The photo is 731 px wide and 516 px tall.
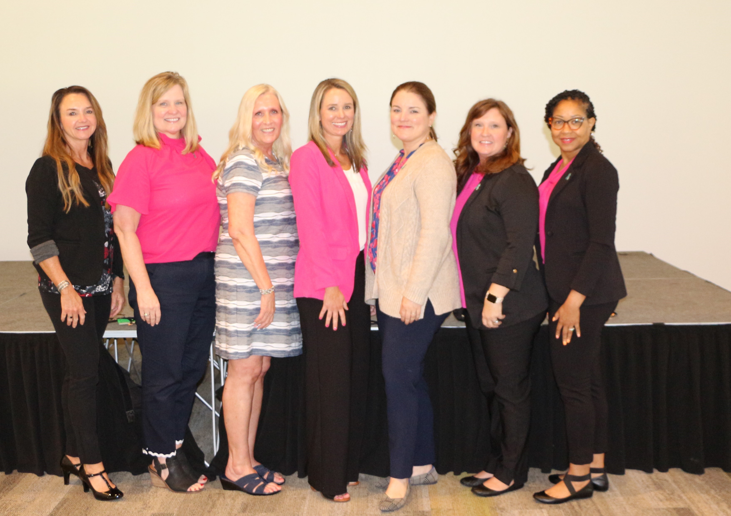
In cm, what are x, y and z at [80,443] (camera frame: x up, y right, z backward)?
(-72, -111, -229)

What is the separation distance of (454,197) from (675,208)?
3.03 m

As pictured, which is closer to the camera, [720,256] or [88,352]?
[88,352]

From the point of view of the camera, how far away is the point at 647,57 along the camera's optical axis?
416 cm

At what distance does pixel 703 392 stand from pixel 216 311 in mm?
2020

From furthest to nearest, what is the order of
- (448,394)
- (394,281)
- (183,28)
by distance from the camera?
(183,28), (448,394), (394,281)

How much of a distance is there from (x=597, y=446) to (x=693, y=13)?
11.0 feet

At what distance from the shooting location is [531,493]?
2354 millimetres

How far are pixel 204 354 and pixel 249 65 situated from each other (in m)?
2.50

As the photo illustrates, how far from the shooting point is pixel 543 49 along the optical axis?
4152mm

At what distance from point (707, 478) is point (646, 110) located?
273 centimetres

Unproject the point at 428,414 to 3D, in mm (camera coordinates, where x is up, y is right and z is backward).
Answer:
(-625, 252, -2359)

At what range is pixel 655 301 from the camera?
286 centimetres

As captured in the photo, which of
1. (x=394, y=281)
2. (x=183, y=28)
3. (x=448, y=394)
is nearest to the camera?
(x=394, y=281)

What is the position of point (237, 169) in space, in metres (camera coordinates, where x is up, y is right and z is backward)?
(0.32, -0.46, -2.10)

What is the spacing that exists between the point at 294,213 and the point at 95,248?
76 cm

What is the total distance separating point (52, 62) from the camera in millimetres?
4219

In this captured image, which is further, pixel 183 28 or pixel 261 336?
pixel 183 28

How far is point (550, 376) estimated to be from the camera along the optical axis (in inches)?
96.5

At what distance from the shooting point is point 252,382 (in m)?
2.31

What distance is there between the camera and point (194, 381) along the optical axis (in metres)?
2.41

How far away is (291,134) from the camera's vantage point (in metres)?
4.27

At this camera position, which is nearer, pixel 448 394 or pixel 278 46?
pixel 448 394
